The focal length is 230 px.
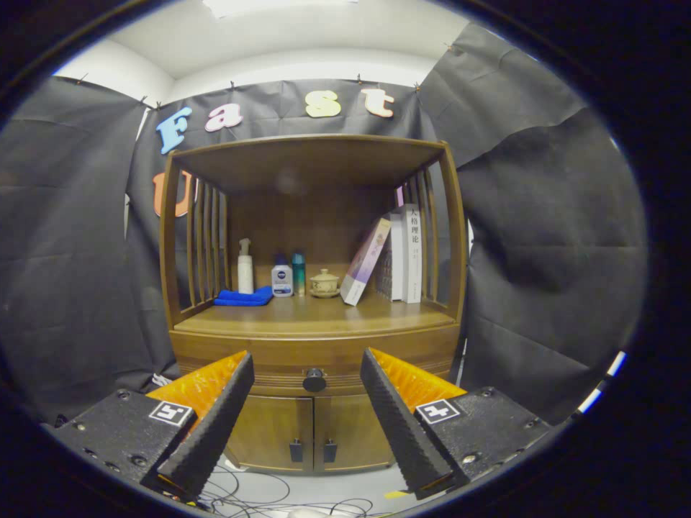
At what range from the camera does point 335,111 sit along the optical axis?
1.043 meters

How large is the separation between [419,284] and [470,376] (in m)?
0.737

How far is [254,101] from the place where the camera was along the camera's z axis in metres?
0.961

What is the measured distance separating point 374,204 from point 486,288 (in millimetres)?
641

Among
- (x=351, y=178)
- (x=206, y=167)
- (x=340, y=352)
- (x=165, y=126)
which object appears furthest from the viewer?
(x=165, y=126)

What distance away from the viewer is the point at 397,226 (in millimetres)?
565

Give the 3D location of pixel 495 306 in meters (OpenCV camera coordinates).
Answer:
(0.638, 0.214, 0.792)

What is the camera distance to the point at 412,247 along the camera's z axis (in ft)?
1.774

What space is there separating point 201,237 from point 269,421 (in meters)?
0.499

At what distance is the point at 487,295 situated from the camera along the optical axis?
849 mm

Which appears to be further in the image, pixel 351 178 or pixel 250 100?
pixel 250 100

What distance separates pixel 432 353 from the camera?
1.235ft

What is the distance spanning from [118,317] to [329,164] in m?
1.242

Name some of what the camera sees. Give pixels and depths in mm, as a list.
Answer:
- blue cloth [241,299]: 532 mm
- countertop [316,316]: 454 mm
- wooden cabinet [312,403]: 344 mm
- teal bottle [298,272]: 673 mm
- drawer [273,360]: 340 mm
- little lidded pot [324,283]: 626 mm

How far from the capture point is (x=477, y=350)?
82.3cm

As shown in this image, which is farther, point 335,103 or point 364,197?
point 335,103

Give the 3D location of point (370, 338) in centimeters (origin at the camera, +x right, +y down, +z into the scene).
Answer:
(4.5, 14.9, 36.1)

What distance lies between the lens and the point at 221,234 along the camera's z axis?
24.59 inches
